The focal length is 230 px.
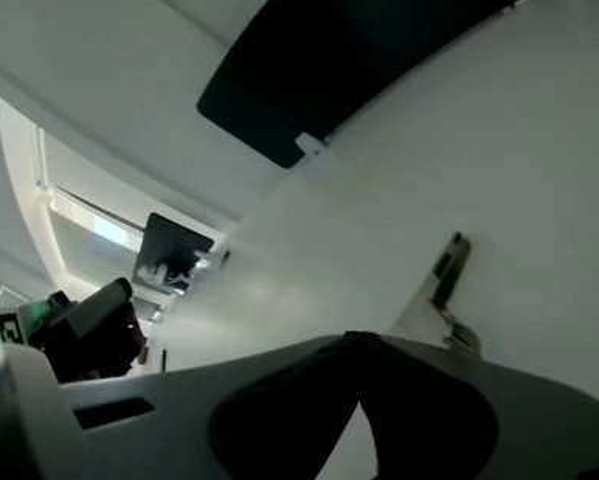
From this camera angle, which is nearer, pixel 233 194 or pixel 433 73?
pixel 433 73

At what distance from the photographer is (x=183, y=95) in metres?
0.509

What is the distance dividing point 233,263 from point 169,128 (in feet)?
1.311

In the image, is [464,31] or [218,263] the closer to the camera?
[464,31]

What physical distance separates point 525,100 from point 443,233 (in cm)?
18.1

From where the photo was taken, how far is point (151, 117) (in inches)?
21.82

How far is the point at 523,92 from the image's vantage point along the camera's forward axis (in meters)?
0.151

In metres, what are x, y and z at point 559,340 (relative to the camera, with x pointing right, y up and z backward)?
(0.159, -0.072, -0.087)

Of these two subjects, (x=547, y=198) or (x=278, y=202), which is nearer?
(x=547, y=198)

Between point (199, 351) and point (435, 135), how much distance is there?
0.752 meters

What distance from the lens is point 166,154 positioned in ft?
2.119

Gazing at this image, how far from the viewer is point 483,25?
0.214 metres

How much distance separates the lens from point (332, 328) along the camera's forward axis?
0.268 meters

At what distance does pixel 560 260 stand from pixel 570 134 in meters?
0.123

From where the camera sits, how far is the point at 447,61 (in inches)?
10.46

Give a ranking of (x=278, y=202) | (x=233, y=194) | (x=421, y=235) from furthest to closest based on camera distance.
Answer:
(x=233, y=194) → (x=278, y=202) → (x=421, y=235)

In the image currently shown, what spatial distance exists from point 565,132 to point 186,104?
70.7 cm

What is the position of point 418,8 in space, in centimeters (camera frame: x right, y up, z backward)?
(15.5, 34.8, -22.4)

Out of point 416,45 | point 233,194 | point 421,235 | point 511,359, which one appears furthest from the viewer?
point 233,194

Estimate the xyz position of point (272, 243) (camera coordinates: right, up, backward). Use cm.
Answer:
(-5.7, -0.7, -50.4)

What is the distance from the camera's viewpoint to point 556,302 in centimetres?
9.6

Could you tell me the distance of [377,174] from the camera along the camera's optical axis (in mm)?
305

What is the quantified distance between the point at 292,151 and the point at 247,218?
0.299 metres
